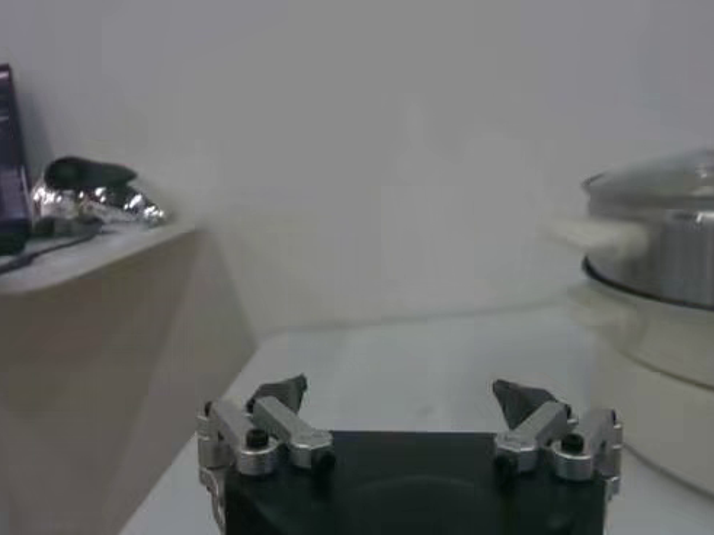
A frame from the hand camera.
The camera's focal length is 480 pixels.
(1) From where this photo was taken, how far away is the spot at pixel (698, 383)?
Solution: Its depth is about 30.7 centimeters.
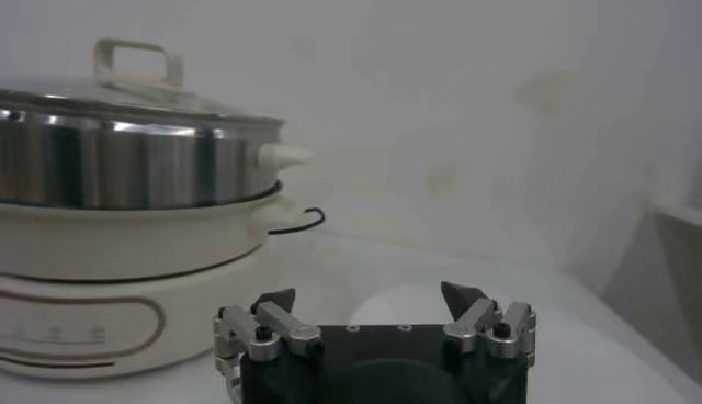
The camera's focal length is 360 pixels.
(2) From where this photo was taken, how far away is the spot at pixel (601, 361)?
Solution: Its depth is about 39.0 centimeters.
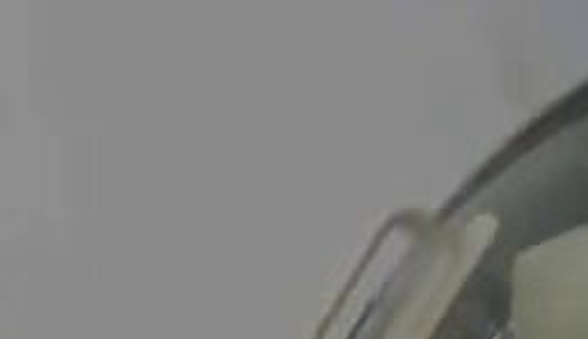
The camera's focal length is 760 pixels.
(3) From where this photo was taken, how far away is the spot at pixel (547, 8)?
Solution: Its depth is about 78.3 centimeters.
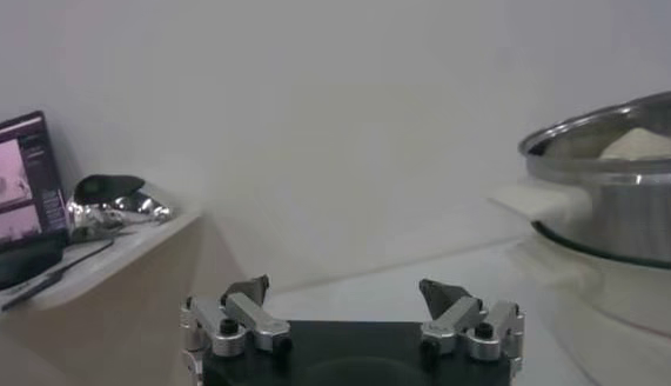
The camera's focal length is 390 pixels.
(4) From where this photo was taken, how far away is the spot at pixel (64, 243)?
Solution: Its depth is about 71.0 centimeters.
